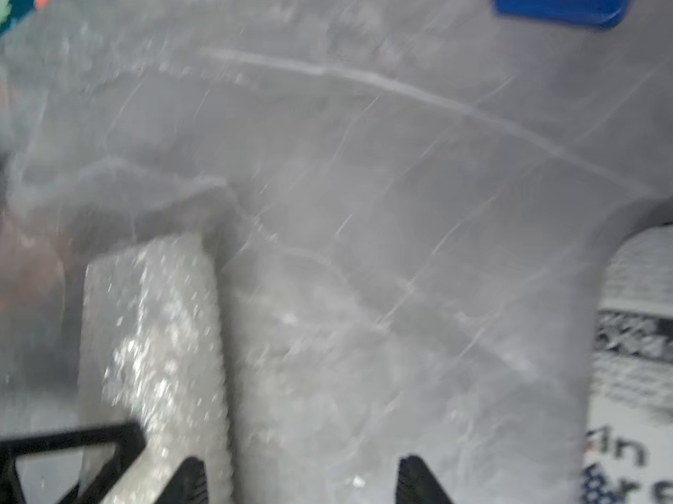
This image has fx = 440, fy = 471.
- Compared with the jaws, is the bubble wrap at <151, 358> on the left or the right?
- left
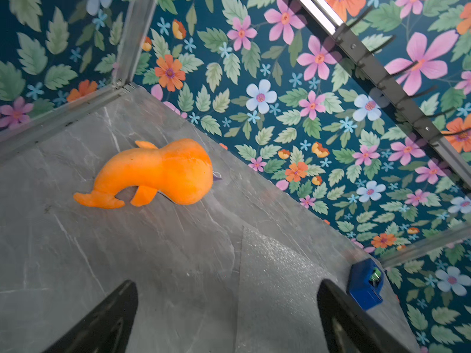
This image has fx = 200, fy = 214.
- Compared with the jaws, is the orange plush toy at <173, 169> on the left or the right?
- left
